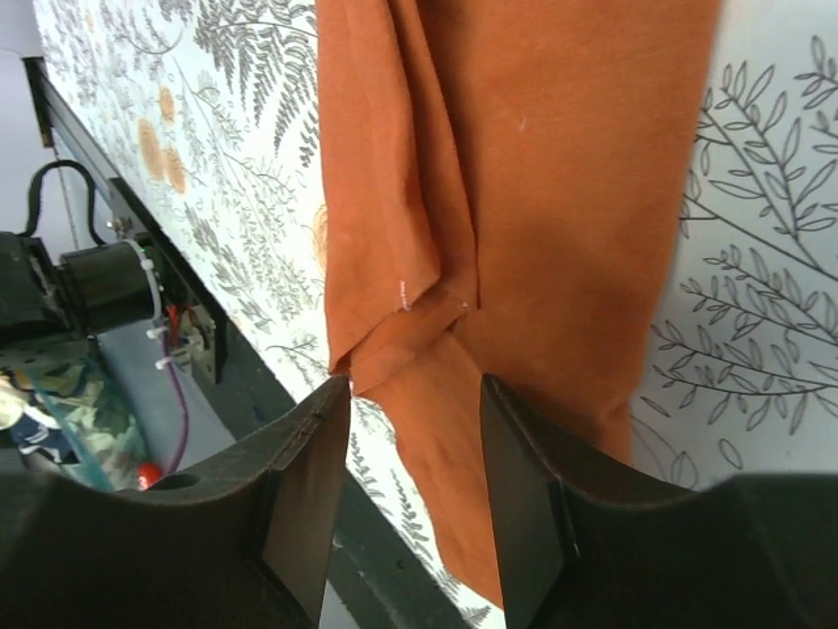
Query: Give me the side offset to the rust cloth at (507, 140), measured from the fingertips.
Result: For the rust cloth at (507, 140): 0.9 in right.
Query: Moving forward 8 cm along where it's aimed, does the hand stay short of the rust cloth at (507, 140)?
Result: No
